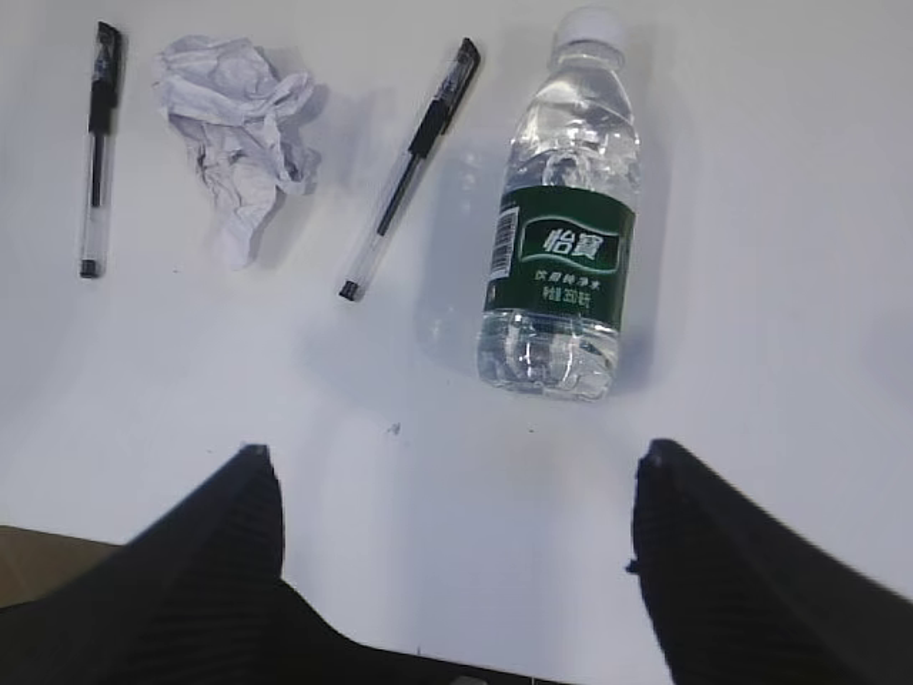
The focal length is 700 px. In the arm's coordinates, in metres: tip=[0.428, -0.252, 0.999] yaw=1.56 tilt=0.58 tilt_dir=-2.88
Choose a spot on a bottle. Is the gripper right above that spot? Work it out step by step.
Bottle: pixel (564, 243)
Where the gripper would land: (523, 426)
Offset right in the picture ≈ 0.021 m
Offset up in the picture ≈ 0.075 m
Picture right, in the arm's axes = (cos(yaw), sin(yaw)) = (cos(1.56), sin(1.56)) = (0.011, 1.000)
Picture up, in the arm's axes = (-sin(yaw), cos(yaw)) = (-1.000, 0.011)
Move = offset right · picture right + offset up · picture up = 0.021 · (0.011, 1.000) + 0.075 · (-1.000, 0.011) = (-0.075, 0.022) m
Goal = tip + move = (0.428, -0.252) + (-0.075, 0.022) = (0.353, -0.230) m
Length of the move = √((-0.075)² + 0.022²) = 0.078 m
Lined up (within 0.02 m)? 0.078 ≥ 0.02, so no
